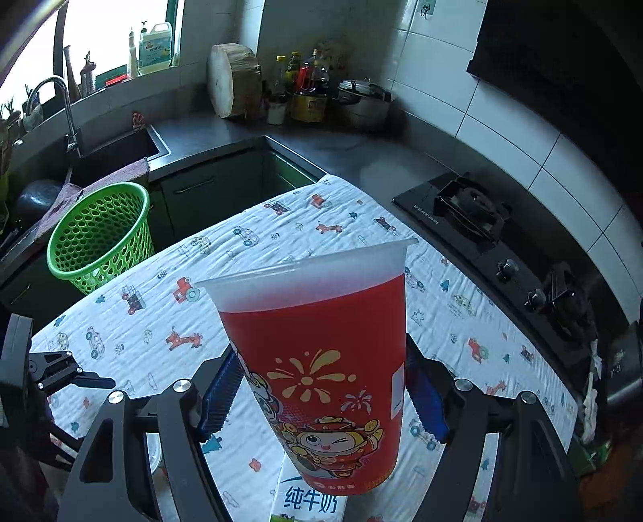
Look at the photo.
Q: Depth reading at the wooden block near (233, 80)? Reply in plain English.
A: The camera is separated from the wooden block near (233, 80) by 0.545 m.
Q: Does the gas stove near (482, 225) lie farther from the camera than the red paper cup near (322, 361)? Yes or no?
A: Yes.
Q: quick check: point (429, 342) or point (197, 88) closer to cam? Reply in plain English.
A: For point (429, 342) versus point (197, 88), closer to the camera is point (429, 342).
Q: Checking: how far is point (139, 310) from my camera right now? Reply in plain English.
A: The depth of point (139, 310) is 0.265 m.
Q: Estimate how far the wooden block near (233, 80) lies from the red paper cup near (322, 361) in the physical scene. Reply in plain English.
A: The distance separating the red paper cup near (322, 361) and the wooden block near (233, 80) is roughly 0.817 m.
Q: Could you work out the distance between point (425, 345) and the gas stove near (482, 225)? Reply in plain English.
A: A string stretched from point (425, 345) to the gas stove near (482, 225) would measure 0.431 m.
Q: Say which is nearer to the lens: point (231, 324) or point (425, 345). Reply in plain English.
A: Out of point (231, 324) and point (425, 345), closest to the camera is point (231, 324).
